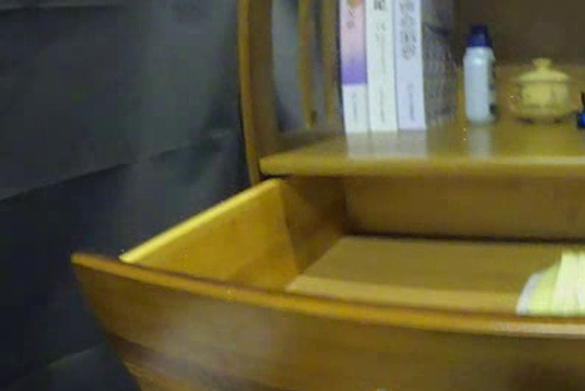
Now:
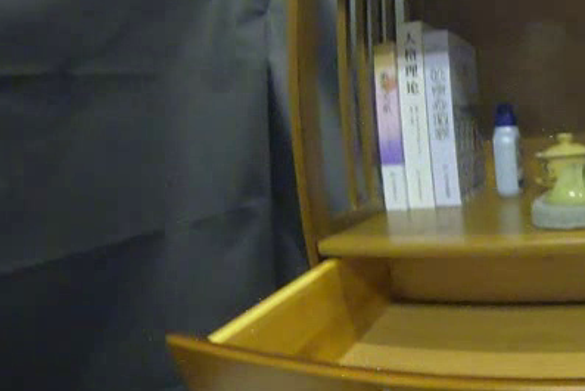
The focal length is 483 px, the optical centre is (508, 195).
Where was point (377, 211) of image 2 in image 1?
[335, 133]
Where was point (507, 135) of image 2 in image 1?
[480, 56]
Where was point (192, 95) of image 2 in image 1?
[162, 27]
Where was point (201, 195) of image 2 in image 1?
[165, 130]
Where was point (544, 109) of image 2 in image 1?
[522, 38]
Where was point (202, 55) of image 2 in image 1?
out of view
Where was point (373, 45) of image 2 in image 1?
out of view
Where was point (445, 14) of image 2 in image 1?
out of view
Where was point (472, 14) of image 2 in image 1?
out of view
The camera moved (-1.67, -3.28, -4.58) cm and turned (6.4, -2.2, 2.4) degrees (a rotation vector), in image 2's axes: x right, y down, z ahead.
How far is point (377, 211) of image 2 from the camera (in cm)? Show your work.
Same point in image 1: (335, 133)
Lens distortion: too large to triangulate
Estimated depth: about 57.8 cm
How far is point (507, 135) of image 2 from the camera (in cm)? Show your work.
Same point in image 1: (480, 56)
Lens distortion: too large to triangulate
Estimated depth: about 61.9 cm
